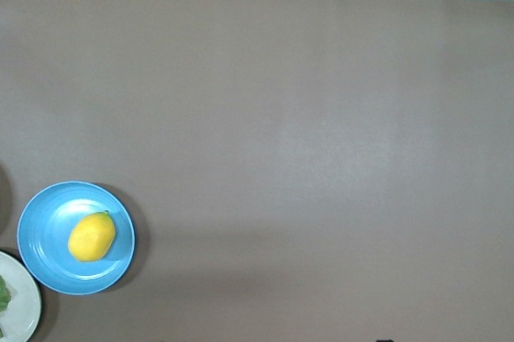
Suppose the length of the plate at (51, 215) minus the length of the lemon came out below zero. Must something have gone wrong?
yes
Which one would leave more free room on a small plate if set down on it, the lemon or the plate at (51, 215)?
the lemon
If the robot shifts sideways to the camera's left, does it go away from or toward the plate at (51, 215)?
toward
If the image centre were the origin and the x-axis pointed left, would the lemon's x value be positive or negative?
positive
